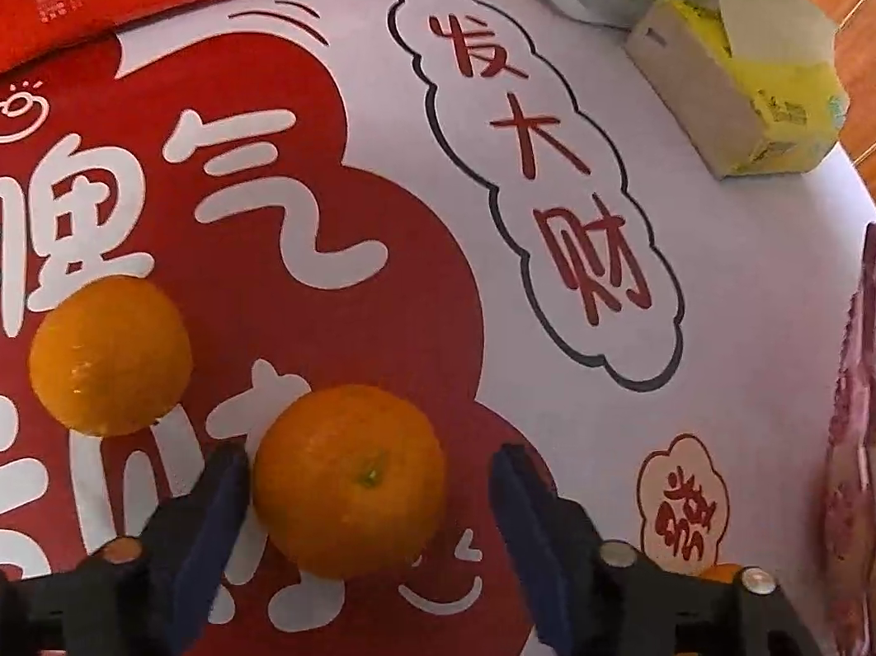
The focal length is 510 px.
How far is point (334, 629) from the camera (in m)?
0.117
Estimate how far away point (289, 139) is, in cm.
17.1
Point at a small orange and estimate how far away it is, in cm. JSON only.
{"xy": [350, 464], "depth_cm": 10.1}
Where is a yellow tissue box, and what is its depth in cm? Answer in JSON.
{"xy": [748, 81], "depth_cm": 17.6}
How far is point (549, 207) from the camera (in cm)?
18.0
